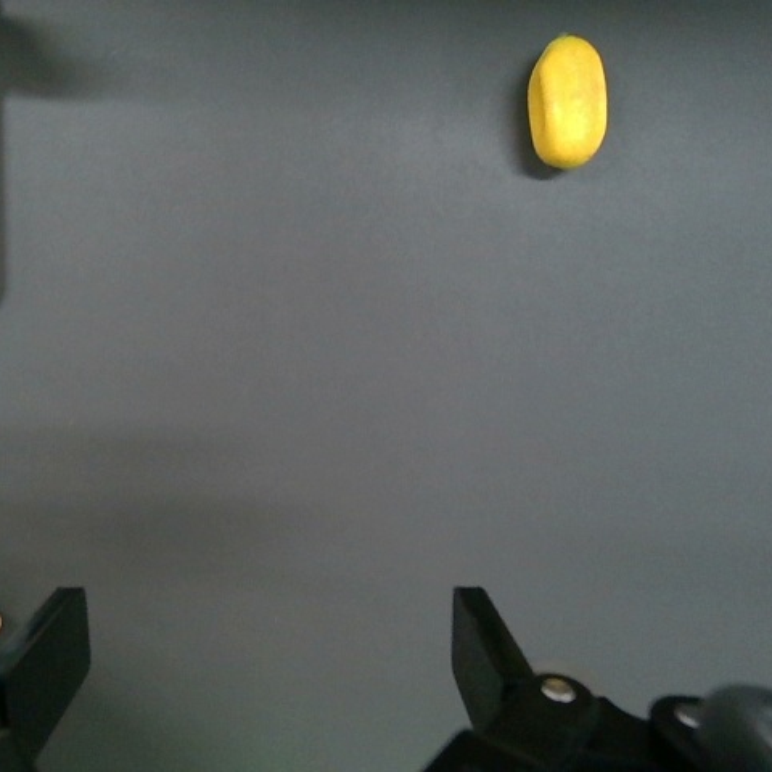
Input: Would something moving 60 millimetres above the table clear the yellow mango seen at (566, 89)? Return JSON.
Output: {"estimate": true}
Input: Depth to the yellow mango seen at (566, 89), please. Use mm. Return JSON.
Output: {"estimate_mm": 417}
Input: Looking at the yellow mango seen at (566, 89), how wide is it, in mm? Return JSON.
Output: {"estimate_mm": 51}
